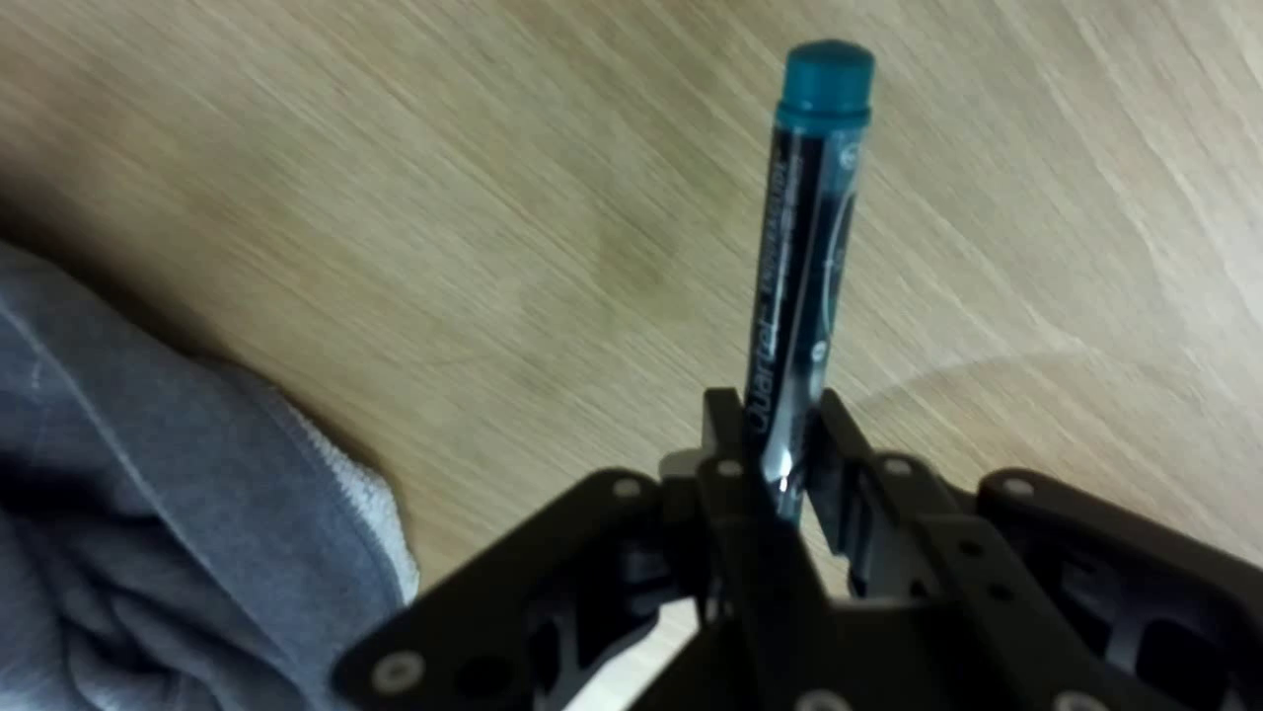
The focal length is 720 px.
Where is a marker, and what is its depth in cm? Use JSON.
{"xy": [803, 258], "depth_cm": 12.8}
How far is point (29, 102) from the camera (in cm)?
17.3
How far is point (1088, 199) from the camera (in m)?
0.18
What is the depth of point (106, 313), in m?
0.18
